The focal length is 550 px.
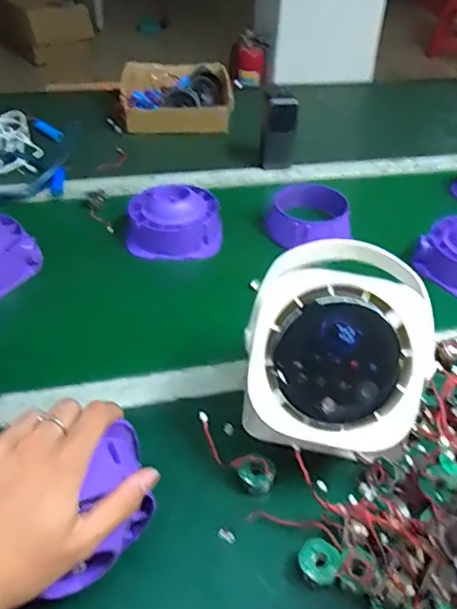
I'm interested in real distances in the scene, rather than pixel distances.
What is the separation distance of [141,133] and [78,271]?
32.3 centimetres

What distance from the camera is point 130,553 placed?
0.47 meters

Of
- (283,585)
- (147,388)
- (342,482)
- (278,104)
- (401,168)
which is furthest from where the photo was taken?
(401,168)

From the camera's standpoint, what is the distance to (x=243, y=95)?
1.04 meters

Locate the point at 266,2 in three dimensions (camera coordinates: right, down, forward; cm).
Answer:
(16.0, -127.4, 221.3)

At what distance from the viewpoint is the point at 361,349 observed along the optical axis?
449mm

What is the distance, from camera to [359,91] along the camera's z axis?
1.21 metres

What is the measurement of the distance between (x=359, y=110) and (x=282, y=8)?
1.27 metres

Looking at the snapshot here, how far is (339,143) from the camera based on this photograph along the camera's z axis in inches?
46.63

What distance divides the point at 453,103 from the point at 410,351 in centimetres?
100.7

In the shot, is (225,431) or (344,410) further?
(225,431)

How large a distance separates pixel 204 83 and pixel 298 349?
0.80m

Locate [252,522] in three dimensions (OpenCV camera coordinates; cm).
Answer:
(2.1, 18.9, 49.2)

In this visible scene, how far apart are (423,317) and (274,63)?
7.224 feet

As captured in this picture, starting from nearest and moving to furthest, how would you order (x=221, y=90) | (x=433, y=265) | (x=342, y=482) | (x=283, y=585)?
(x=283, y=585), (x=342, y=482), (x=433, y=265), (x=221, y=90)

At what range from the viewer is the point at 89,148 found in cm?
94.8

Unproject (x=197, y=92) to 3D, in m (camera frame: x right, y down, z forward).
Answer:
(-0.062, -0.420, 1.060)

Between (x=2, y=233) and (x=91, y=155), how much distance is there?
289 mm

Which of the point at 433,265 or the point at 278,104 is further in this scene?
the point at 278,104

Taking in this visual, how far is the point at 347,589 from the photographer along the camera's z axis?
443 millimetres

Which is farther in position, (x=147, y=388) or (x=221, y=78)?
(x=221, y=78)

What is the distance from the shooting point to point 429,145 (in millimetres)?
1184

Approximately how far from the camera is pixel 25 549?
330mm
